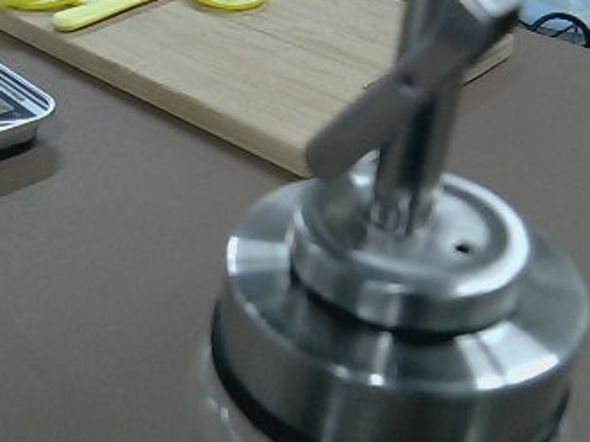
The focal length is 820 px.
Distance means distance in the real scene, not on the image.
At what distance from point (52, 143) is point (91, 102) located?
55mm

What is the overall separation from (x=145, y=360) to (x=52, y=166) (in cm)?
15.8

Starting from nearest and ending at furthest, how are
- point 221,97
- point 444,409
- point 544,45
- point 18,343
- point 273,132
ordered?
point 444,409
point 18,343
point 273,132
point 221,97
point 544,45

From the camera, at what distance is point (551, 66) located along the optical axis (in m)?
0.602

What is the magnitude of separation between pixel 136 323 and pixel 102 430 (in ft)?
0.192

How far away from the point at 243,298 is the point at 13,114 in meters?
0.364

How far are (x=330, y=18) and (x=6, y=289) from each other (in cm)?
33.9

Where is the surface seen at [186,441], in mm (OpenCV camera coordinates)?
(-39, 79, 294)

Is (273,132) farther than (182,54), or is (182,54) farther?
(182,54)

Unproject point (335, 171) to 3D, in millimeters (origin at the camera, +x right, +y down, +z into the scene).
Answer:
(6, -7, 114)

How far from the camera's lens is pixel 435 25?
9.7 centimetres

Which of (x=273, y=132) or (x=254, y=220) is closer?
(x=254, y=220)

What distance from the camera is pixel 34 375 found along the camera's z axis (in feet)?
1.023

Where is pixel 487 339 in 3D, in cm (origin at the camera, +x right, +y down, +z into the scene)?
(2.4, 1.5, 10.7)

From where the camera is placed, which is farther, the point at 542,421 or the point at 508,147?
the point at 508,147

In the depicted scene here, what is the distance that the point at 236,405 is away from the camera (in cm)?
11.4

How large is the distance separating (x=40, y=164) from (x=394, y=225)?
361mm

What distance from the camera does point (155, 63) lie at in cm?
51.5

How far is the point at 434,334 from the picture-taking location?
0.105 m

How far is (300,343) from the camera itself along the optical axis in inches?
4.11

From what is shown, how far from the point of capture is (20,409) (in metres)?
0.297

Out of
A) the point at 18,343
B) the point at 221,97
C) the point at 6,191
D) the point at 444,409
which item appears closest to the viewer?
the point at 444,409

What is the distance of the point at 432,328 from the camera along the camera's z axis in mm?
105
